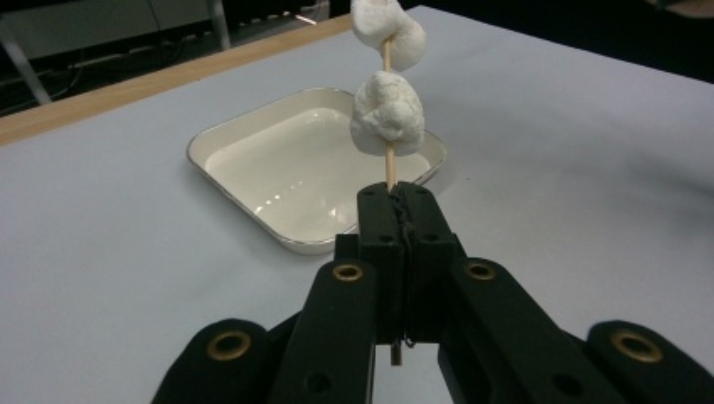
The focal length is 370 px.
depth to the spot at column 271, row 164 = 11 inches
further back: the spot at column 544, row 69 or the spot at column 46, row 182 = the spot at column 544, row 69
depth to the spot at column 524, row 246 = 9 inches
the spot at column 684, row 106 z-depth = 15 inches
depth to the spot at column 312, row 265 = 8 inches
